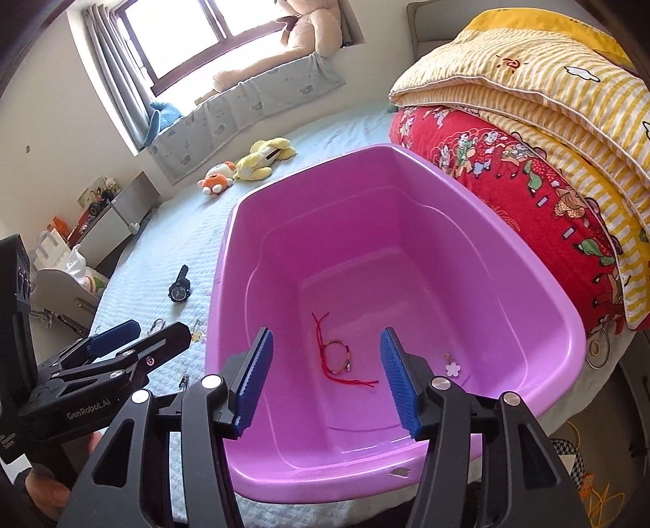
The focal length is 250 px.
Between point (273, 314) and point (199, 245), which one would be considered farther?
point (199, 245)

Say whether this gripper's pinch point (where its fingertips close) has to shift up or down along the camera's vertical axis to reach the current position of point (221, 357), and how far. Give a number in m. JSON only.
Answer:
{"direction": "down", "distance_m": 0.023}

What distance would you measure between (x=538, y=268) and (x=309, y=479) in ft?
0.63

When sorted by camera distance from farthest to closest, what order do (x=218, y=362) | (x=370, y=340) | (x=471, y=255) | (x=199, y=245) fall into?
(x=199, y=245), (x=370, y=340), (x=471, y=255), (x=218, y=362)

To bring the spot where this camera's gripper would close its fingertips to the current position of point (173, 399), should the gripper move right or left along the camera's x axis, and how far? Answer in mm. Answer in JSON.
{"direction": "left", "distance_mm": 56}

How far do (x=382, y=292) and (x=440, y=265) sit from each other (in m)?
0.11

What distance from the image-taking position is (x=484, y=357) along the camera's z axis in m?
0.23

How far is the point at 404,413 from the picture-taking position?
0.243 feet

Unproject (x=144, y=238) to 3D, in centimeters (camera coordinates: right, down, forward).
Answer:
(-91.3, -19.4, 99.4)

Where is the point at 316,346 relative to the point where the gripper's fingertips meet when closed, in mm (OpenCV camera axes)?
(-16, 65, 228)

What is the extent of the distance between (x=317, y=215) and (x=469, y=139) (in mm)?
249

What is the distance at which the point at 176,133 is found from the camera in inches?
40.76

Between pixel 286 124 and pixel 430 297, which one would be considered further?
pixel 286 124

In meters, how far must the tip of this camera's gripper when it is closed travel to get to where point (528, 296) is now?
0.15

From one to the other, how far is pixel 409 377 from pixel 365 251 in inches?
14.21

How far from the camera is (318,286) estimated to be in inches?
16.90

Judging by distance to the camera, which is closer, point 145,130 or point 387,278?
point 387,278

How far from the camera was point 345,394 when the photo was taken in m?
0.30

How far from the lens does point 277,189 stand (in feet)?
1.10

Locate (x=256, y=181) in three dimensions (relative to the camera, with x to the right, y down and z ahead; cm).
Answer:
(-26.2, -36.0, 86.7)

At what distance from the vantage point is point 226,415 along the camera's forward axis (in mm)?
64

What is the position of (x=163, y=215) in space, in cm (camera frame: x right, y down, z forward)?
(-86.7, -32.8, 108.9)

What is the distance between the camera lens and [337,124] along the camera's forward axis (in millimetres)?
1036

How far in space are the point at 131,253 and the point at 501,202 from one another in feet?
4.49

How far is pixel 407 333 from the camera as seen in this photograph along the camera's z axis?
32.6 centimetres

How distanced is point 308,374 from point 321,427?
7.5 cm

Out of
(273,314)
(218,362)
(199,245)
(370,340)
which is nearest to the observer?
(218,362)
